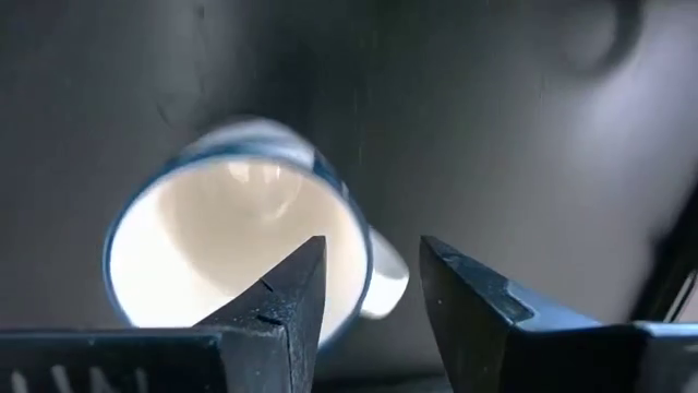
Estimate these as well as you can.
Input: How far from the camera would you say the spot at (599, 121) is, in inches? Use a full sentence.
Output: The camera sees the spot at (599, 121) at a depth of 9.9 inches.
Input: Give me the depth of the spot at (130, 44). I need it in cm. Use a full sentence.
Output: Looking through the camera, the spot at (130, 44) is about 17.5 centimeters away.
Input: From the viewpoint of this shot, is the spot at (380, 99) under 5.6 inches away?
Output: No.
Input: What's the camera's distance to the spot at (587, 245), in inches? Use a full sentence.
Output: The spot at (587, 245) lies at roughly 11.6 inches from the camera.
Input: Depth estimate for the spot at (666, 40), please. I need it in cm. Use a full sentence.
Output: From the viewpoint of this photo, the spot at (666, 40) is 23.8 centimeters away.
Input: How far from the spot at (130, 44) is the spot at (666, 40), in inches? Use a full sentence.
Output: As the crow flies, the spot at (666, 40) to the spot at (130, 44) is 13.1 inches.
